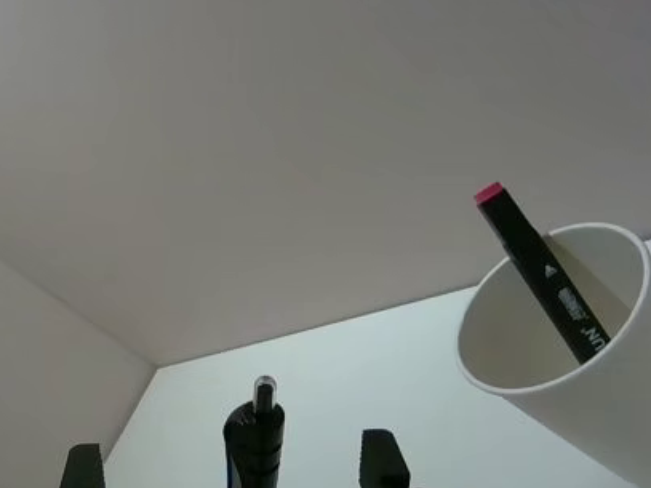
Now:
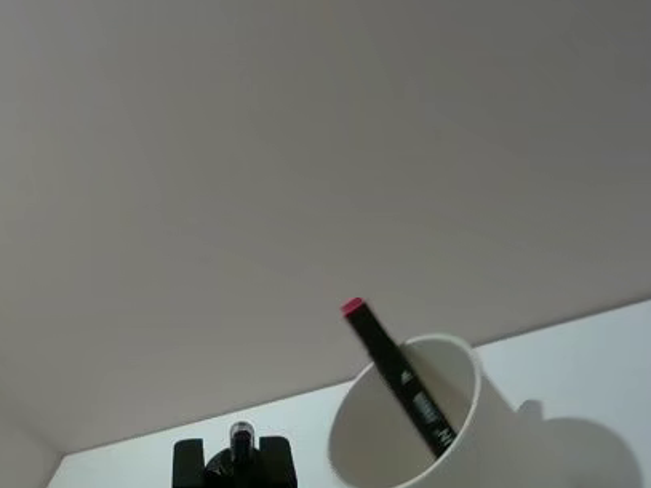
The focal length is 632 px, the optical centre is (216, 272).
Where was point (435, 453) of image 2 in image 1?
[579, 356]
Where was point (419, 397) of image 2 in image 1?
[565, 292]
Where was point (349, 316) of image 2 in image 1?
[485, 204]
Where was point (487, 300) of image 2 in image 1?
[635, 195]
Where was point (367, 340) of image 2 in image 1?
[504, 230]
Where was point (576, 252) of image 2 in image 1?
out of view
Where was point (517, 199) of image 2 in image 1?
out of view
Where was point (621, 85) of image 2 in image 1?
out of view
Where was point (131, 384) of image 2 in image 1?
[229, 294]
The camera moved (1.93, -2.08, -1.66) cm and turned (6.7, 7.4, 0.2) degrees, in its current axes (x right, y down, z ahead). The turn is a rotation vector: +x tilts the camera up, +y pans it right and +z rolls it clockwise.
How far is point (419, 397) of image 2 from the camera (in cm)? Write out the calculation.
In image 1: (565, 292)
Lens distortion: small
Corrected for the turn = (565, 292) rotated by (-6.7, -7.4, -0.2) degrees = (468, 362)
Disparity in x = 468 - 419 = 49 px
Pixels from centre = 468 - 216 = 252 px
Depth = (focal length * move right - pixels from centre * move ahead) / disparity = (632 * 1.93 - 252 * (-1.66)) / 49 = (1219.76 - (-418.32)) / 49 = 1638.08 / 49 = 33.4 cm
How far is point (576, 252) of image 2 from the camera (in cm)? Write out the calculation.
In image 1: out of view, so can't triangulate
Depth by eye ≈ 37.9 cm
